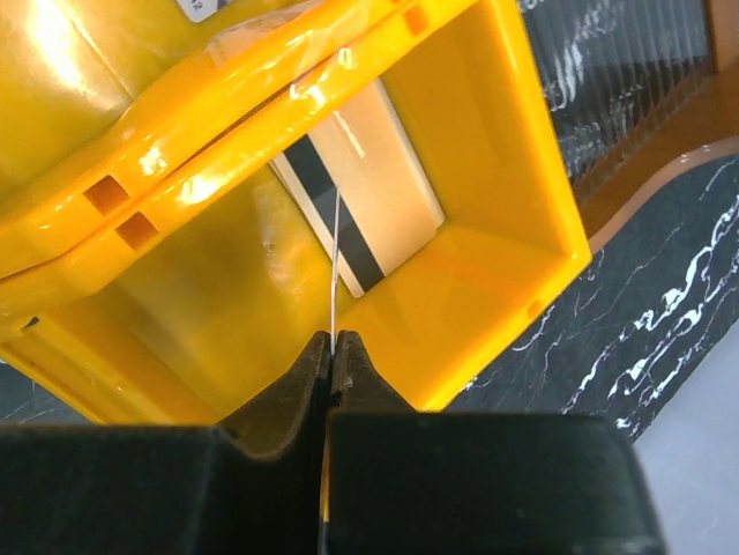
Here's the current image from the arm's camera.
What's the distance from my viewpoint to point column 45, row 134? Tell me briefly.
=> The range from the camera to point column 45, row 134 is 15.9 centimetres.
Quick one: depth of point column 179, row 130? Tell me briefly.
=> Seen from the camera, point column 179, row 130 lies at a depth of 10.9 centimetres.
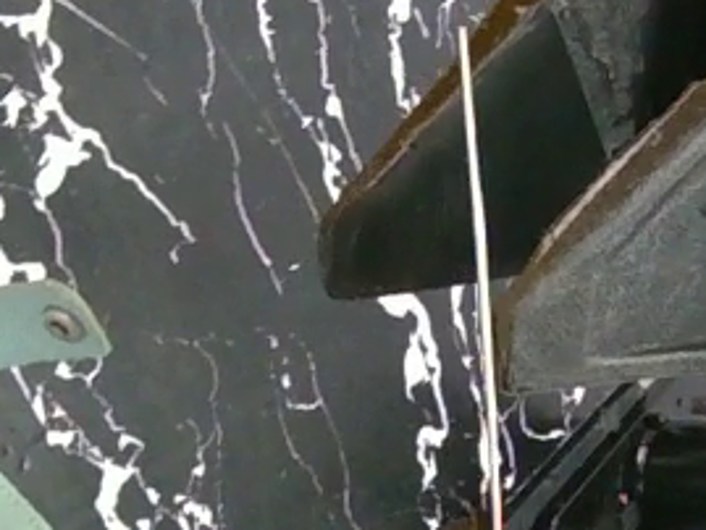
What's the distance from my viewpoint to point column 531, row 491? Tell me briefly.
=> The range from the camera to point column 531, row 491 is 47.7 centimetres.
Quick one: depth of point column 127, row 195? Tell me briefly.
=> Seen from the camera, point column 127, row 195 lies at a depth of 31.8 centimetres.
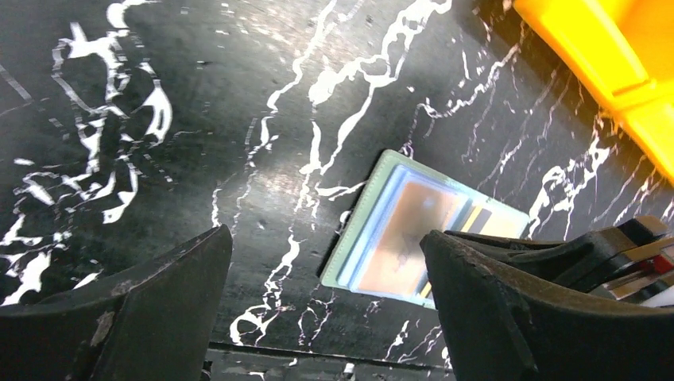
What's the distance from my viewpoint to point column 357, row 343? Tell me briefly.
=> The range from the camera to point column 357, row 343 is 28.3 centimetres.
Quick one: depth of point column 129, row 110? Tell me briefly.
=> Seen from the camera, point column 129, row 110 lies at a depth of 16.8 centimetres.
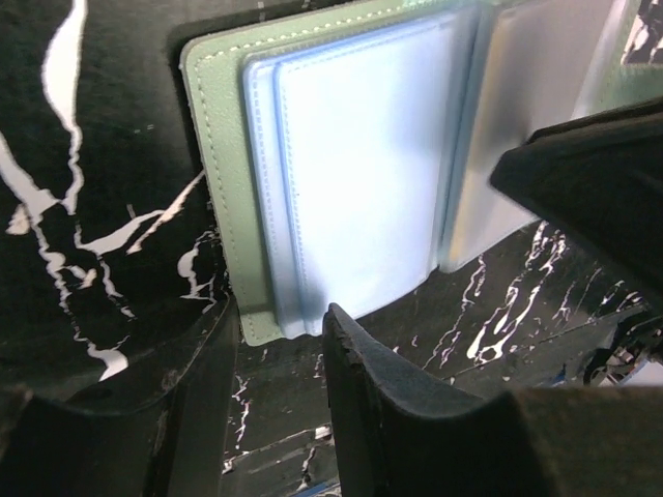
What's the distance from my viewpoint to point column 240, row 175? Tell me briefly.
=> The range from the camera to point column 240, row 175 is 11.7 centimetres.
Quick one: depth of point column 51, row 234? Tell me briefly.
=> Seen from the camera, point column 51, row 234 lies at a depth of 10.2 centimetres.
